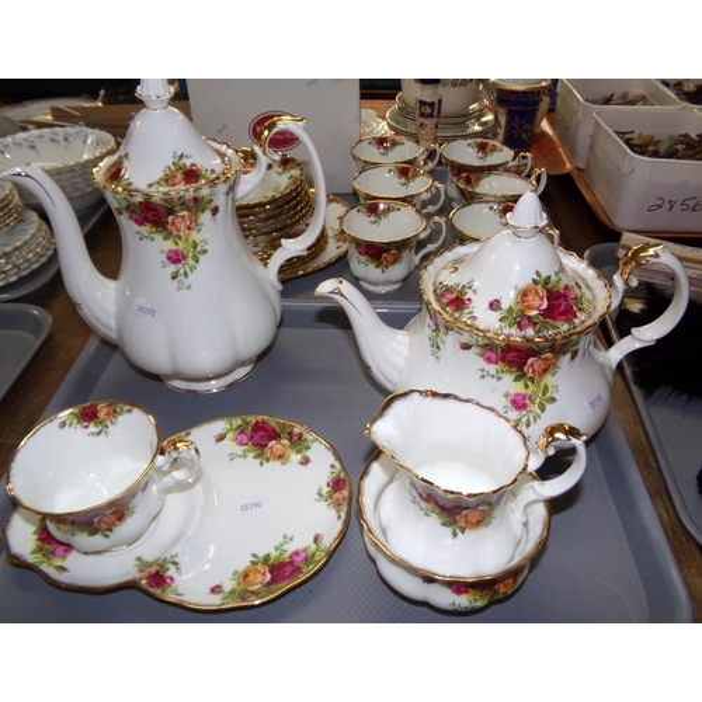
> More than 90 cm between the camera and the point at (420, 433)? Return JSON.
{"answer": false}
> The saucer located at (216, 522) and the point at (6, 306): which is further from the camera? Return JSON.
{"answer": "point at (6, 306)"}
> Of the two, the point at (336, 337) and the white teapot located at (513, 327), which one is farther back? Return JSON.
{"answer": "point at (336, 337)"}
